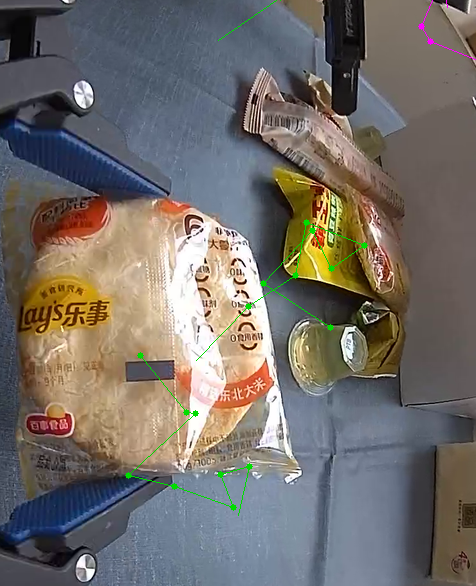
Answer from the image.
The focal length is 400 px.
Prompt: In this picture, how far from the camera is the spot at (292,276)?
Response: 9.5in

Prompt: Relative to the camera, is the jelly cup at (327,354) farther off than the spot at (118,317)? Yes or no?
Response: Yes

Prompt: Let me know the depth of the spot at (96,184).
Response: 3.9in

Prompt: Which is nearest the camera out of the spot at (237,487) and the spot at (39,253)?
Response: The spot at (39,253)

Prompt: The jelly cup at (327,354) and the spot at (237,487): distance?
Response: 3.4in

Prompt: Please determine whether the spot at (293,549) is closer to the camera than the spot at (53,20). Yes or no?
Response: No

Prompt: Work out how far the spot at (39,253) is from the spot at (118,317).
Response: 1.1in

